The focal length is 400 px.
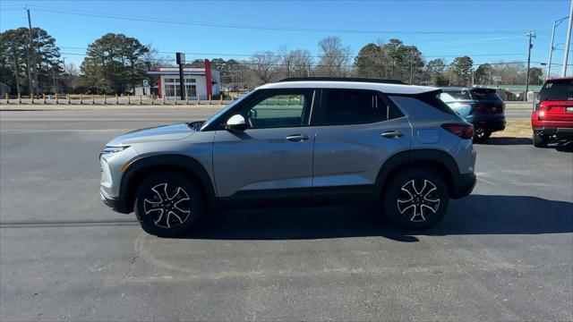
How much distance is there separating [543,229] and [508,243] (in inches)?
32.0

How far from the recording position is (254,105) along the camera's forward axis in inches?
176

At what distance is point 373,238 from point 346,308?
154 centimetres

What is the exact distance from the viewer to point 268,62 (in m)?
75.6

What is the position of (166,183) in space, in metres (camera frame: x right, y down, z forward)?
(-1.33, 0.25, 4.40)

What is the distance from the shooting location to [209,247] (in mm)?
4324

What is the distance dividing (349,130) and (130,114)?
84.9 feet

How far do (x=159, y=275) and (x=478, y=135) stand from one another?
1093cm

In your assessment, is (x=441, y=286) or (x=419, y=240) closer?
(x=441, y=286)

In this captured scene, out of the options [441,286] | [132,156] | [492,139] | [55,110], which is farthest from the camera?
[55,110]

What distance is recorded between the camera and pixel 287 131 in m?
4.37

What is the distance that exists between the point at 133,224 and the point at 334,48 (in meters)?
70.9

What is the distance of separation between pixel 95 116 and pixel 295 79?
22.9 meters

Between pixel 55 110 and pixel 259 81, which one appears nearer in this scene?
pixel 55 110

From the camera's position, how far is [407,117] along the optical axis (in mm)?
4535

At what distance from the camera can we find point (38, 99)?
53812 millimetres

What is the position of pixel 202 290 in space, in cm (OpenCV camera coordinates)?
(-72, 112, 343)

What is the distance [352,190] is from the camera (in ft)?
14.9

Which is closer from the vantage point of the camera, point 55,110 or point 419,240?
point 419,240

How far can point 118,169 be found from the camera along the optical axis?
4.30m

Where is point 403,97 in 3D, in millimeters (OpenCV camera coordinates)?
(1355, -742, 4598)

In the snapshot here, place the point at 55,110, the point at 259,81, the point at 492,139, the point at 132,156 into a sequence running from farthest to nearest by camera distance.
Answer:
1. the point at 259,81
2. the point at 55,110
3. the point at 492,139
4. the point at 132,156

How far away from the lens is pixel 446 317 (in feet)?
9.78
